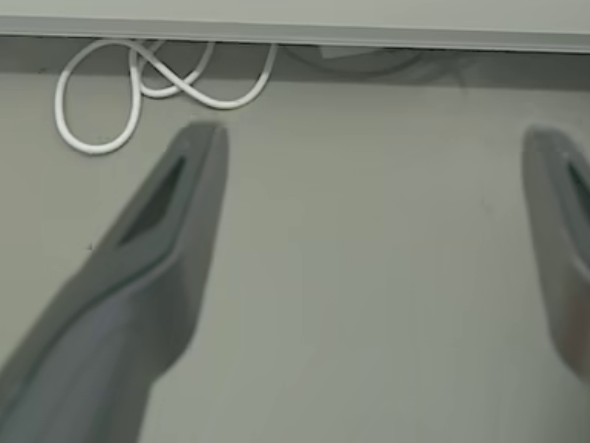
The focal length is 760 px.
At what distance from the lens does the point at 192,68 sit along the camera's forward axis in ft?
2.359

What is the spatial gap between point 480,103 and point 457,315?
226 millimetres

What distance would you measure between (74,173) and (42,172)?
2.8cm

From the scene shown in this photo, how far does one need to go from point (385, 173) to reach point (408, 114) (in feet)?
0.254

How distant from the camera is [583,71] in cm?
69.0

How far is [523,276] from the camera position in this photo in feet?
1.796

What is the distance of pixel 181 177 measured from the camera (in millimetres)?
96

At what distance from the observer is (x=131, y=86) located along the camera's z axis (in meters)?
0.716

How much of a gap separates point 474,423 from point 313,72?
0.367 m

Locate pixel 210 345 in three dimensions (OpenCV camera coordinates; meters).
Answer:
(-0.056, 0.082, 0.534)

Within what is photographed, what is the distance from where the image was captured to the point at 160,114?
2.258ft

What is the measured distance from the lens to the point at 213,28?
0.646 metres

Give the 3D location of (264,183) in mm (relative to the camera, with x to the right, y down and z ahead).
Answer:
(-25, -33, 626)

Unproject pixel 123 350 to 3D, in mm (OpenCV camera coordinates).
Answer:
(-17, 12, 79)

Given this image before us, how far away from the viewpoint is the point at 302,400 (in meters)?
0.504

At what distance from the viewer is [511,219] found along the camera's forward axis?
58.2cm

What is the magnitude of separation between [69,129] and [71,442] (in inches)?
25.40
